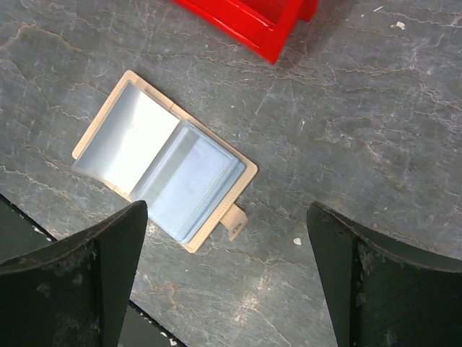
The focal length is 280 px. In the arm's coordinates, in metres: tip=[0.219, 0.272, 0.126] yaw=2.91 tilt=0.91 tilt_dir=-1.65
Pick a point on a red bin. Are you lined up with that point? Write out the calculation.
Red bin: at (262, 24)
Where the gripper would land if lowered straight down: (249, 194)
Gap right in the image ≈ 0.016 m
Gap up in the image ≈ 0.131 m
Image right, in the arm's axes = (cos(yaw), sin(yaw)) = (cos(2.91), sin(2.91)) = (-0.973, 0.230)
Image up, in the arm's axes = (-sin(yaw), cos(yaw)) = (-0.230, -0.973)
Move = gap right * image right + gap up * image up = 0.016 * (-0.973, 0.230) + 0.131 * (-0.230, -0.973) = (-0.046, -0.124) m
Goal = tip + move = (0.219, 0.272) + (-0.046, -0.124) = (0.173, 0.148) m
Length of the move = sqrt((-0.046)^2 + (-0.124)^2) = 0.132 m
Lined up (within 0.02 m)? 0.132 >= 0.02, so no
